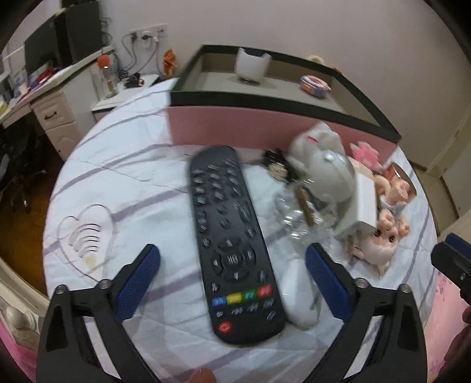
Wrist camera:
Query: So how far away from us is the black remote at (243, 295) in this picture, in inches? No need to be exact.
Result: The camera is 4 inches from the black remote at (243, 295).
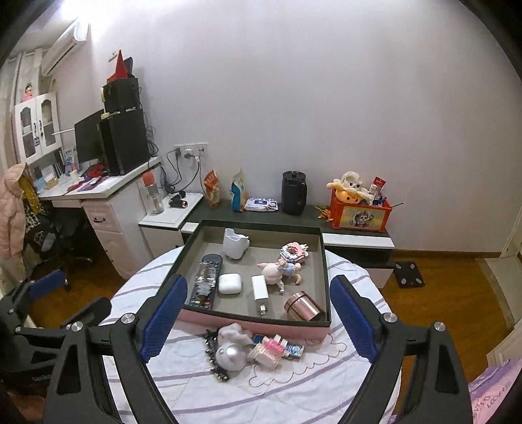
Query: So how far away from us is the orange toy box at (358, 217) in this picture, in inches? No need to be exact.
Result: The camera is 38 inches from the orange toy box at (358, 217).
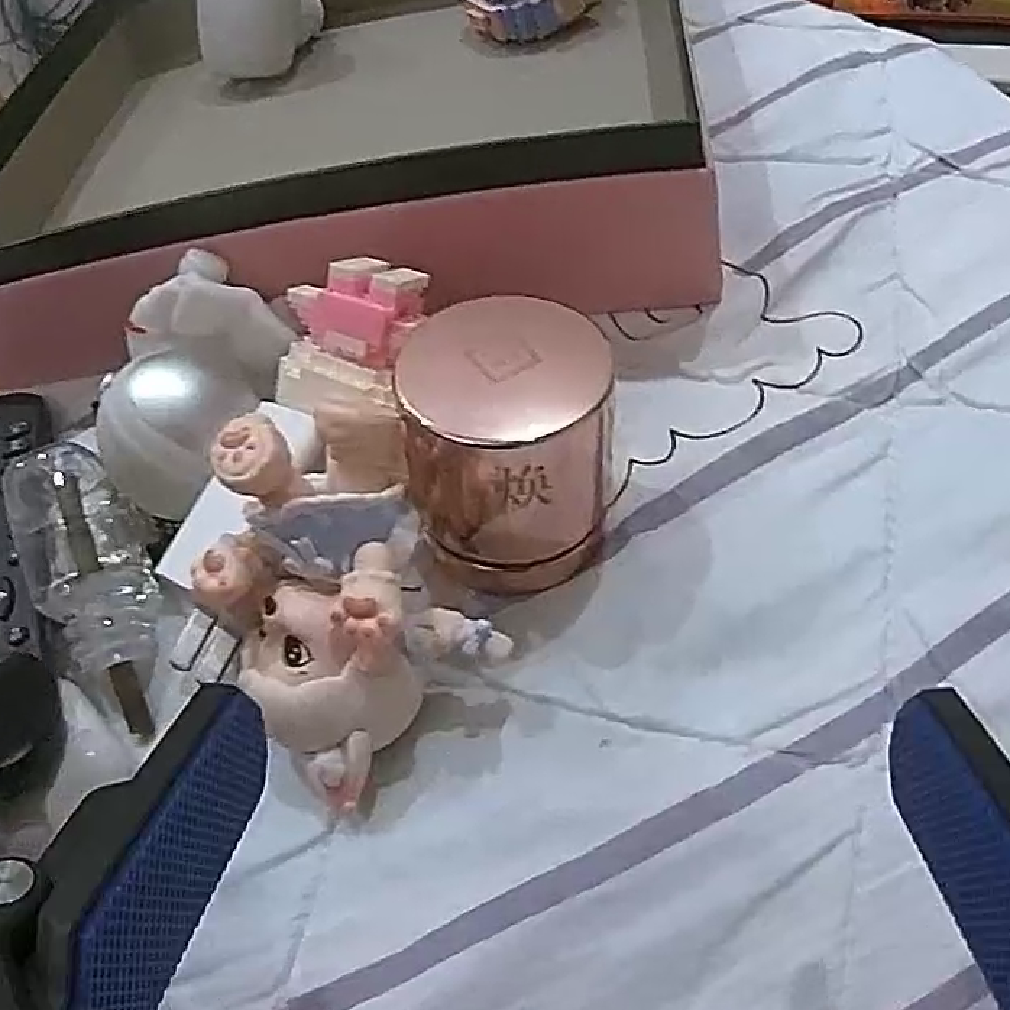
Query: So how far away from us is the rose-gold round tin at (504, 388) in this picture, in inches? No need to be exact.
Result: The camera is 7 inches from the rose-gold round tin at (504, 388).
